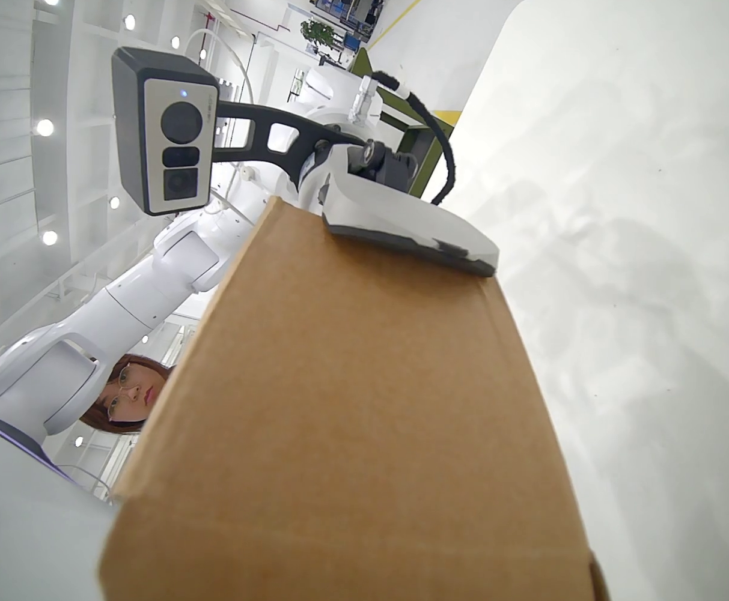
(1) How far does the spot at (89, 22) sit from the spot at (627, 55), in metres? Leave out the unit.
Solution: 5.237
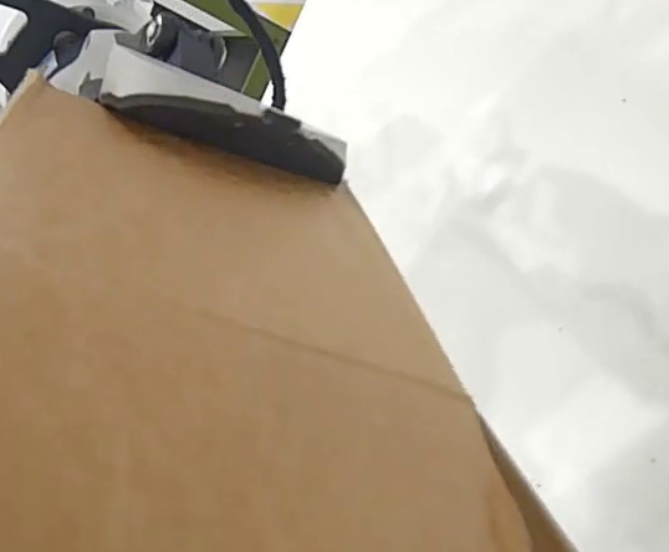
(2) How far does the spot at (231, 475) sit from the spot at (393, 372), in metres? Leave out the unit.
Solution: 0.034
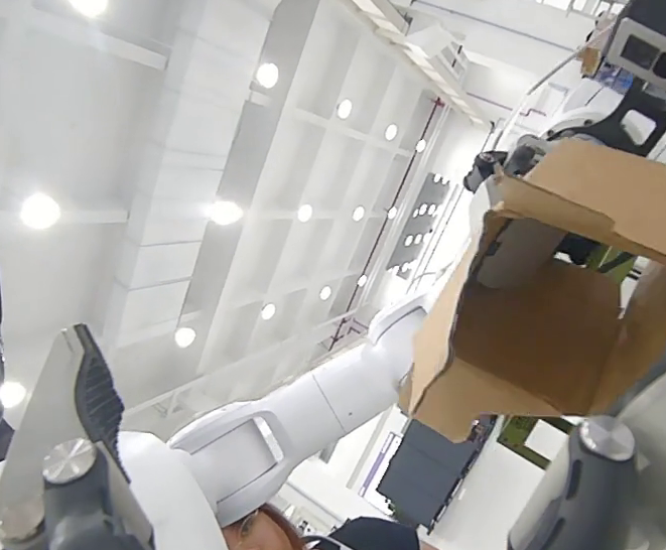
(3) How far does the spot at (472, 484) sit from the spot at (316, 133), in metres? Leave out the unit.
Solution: 3.878
